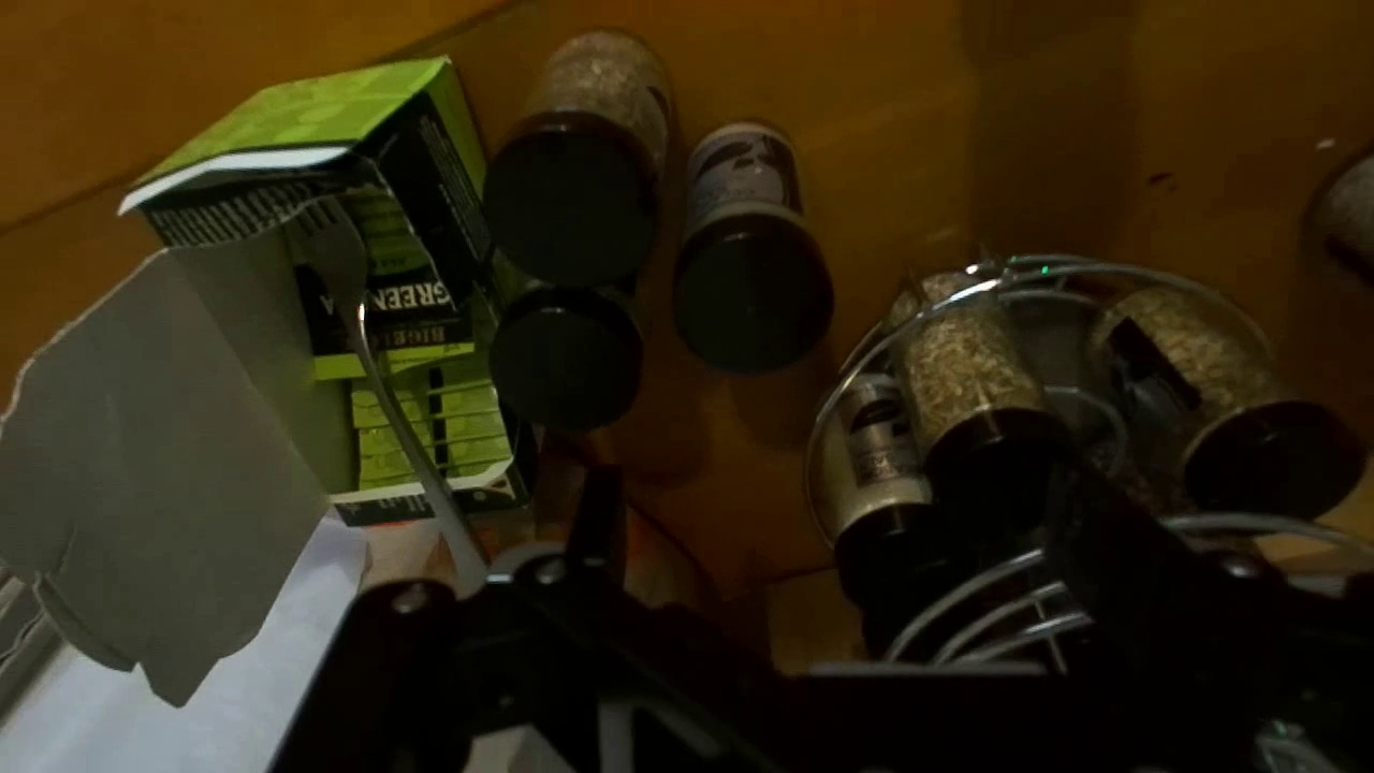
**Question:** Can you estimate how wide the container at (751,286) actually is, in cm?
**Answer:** 3.6 cm.

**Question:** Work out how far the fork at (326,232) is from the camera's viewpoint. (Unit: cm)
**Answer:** 26.0 cm.

